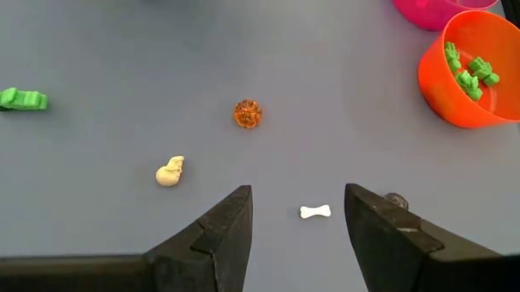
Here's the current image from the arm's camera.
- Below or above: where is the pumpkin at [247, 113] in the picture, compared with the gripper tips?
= above
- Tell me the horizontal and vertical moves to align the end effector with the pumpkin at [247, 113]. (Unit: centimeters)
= 3 left and 1 up
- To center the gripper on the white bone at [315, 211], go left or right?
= right
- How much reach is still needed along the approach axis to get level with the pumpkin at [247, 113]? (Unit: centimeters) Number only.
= 13
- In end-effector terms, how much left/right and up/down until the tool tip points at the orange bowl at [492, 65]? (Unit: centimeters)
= 23 right and 4 up
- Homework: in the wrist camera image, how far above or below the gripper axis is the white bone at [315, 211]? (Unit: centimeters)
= 7 down
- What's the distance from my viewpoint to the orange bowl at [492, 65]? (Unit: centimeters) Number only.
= 30
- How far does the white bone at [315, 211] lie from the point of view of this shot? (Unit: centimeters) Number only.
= 22
